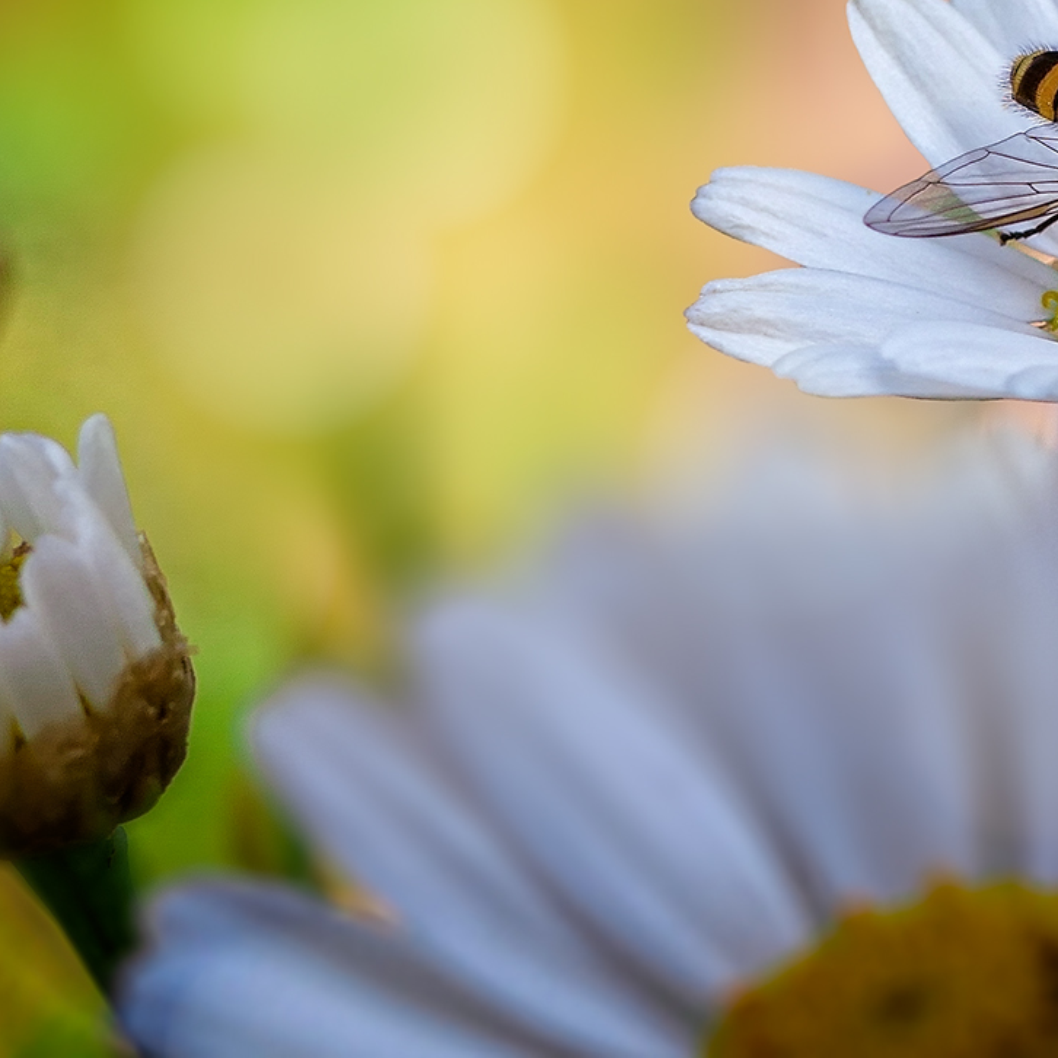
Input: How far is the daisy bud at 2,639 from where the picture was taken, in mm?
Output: 63mm.
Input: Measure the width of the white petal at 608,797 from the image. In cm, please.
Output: 0.4cm.
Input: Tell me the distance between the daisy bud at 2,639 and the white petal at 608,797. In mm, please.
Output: 13mm.
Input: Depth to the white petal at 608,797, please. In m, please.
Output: 0.064m.
